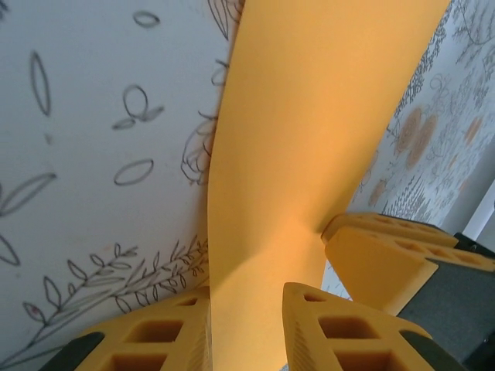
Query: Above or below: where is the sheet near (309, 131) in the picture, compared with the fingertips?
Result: above
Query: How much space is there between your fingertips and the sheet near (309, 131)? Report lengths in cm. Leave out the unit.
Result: 5.6
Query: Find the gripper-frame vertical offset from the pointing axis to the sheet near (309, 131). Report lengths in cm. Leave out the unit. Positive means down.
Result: -4.5
